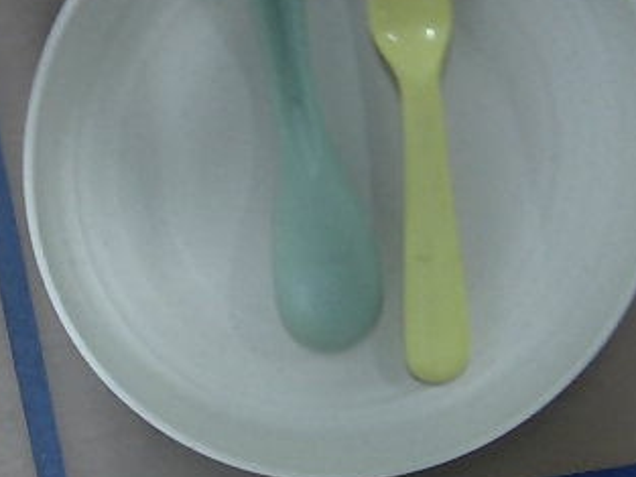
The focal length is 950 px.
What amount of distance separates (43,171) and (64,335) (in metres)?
0.062

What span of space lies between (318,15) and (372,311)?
9.9 cm

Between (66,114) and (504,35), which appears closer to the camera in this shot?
(66,114)

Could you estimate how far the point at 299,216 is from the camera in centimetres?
31.3

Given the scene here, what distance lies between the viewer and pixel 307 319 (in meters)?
0.324

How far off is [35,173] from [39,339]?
6.6cm

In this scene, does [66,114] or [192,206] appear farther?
[192,206]

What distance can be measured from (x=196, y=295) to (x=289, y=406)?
0.054 meters

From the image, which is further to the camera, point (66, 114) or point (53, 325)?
point (53, 325)

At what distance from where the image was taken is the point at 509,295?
0.340 m

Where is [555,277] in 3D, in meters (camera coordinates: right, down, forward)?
(0.082, 0.014, 0.341)

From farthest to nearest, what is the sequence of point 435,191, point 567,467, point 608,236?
point 567,467 → point 608,236 → point 435,191

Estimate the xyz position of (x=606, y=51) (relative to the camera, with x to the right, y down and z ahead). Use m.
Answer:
(0.091, -0.059, 0.317)

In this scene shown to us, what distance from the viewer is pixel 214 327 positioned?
322 mm

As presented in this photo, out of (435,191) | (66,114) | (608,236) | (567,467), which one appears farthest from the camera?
(567,467)

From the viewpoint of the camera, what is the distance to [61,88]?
11.09 inches

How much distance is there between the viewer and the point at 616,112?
32.4cm

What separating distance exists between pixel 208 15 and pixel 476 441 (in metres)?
0.164

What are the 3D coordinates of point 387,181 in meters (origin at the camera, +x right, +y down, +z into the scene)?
(0.022, -0.019, 0.319)

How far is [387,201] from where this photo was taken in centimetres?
32.1

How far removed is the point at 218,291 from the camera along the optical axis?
0.319 meters

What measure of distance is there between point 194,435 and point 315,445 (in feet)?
0.163

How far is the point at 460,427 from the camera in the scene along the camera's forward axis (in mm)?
340
